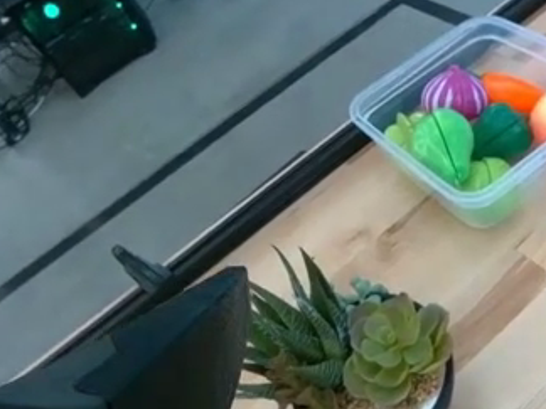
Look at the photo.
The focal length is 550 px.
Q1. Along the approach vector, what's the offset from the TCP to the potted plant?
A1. About 6.8 inches

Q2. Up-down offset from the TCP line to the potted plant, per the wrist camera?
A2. 5.7 inches down

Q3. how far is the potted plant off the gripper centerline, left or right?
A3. 0.5 inches to the left

